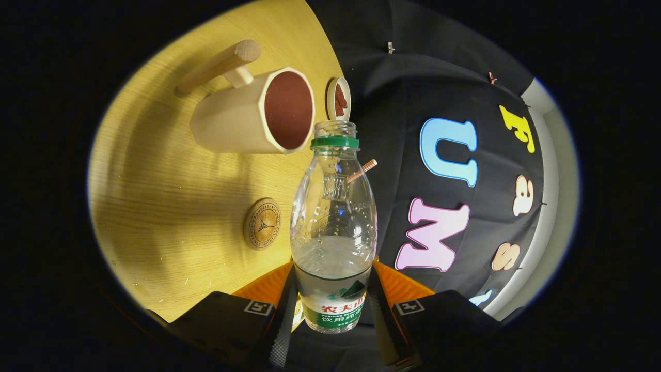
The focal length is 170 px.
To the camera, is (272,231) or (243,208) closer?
(243,208)

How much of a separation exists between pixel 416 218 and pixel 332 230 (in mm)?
617

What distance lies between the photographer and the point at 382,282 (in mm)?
98

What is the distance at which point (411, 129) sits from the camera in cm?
61.9

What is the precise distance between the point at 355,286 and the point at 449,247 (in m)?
0.706

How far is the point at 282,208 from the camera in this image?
1.103 feet

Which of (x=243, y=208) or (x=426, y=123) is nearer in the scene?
(x=243, y=208)

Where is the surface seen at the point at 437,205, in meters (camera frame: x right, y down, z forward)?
(0.407, 0.059, 0.594)

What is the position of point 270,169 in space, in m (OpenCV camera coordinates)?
(-0.124, -0.050, 0.303)

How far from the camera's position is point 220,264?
18.3cm

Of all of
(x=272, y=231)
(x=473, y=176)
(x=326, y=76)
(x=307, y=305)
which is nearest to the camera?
(x=307, y=305)

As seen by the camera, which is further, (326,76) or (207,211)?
(326,76)

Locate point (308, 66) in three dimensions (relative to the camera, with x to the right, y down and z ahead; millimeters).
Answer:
(-74, -390, 329)

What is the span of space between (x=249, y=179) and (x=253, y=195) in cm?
3.1

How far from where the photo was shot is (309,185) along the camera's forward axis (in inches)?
3.96

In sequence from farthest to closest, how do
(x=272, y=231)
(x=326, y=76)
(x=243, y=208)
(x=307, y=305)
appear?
1. (x=326, y=76)
2. (x=272, y=231)
3. (x=243, y=208)
4. (x=307, y=305)

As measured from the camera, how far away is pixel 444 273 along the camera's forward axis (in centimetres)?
58.1

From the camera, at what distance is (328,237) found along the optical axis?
97 millimetres

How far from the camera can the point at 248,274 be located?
233mm

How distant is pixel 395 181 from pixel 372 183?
9.3 cm

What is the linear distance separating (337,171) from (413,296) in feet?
0.334

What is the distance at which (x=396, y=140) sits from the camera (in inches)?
25.04

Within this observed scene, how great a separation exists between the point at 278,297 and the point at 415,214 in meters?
0.640
